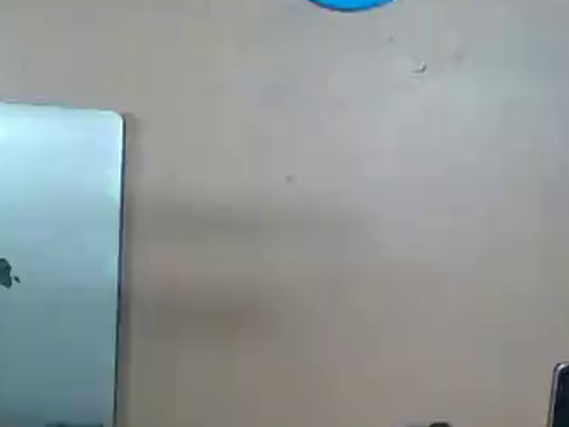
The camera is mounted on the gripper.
If you stretched a string from the point at 313,267 straight to the point at 497,190, how long would it be?
Looks like 177 millimetres.

Estimate the camera's range to the point at 313,267.
Approximately 583 millimetres.

please estimate depth for the point at 176,302
591 millimetres or so.

Straight-line distance, the point at 534,176 to the point at 213,248?
~292 millimetres

how far between the point at 275,200 and the point at 176,302
About 130 millimetres.

What's the depth of the point at 312,416 in this frame?
About 598 millimetres from the camera.

